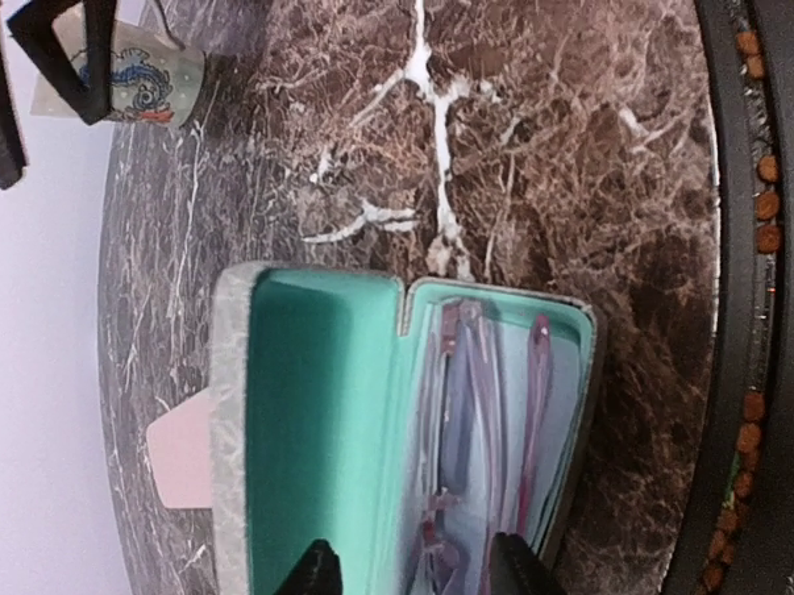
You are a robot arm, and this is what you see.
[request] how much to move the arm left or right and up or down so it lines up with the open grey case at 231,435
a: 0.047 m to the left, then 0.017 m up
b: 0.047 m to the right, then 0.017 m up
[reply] a
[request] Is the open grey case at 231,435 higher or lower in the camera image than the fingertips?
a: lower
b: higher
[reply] b
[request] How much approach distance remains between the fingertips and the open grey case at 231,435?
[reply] 0.022 m
